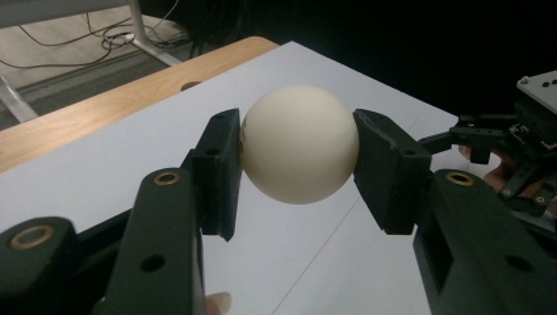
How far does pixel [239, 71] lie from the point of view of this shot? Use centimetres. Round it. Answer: I'd say 50 centimeters.
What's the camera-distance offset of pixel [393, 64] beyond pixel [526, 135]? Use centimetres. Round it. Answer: Around 86 centimeters deeper.
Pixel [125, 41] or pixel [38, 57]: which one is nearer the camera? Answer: Going with pixel [38, 57].
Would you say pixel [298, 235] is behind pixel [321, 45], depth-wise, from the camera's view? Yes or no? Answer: No
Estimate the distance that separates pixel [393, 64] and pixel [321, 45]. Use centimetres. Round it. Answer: The distance is about 41 centimeters.
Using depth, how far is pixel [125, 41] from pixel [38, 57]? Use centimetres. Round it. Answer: Best guess: 49 centimeters.
